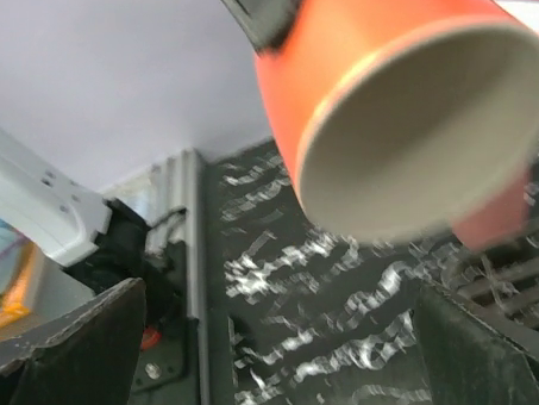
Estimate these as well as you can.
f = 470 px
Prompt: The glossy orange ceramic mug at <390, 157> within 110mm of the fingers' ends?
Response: Yes

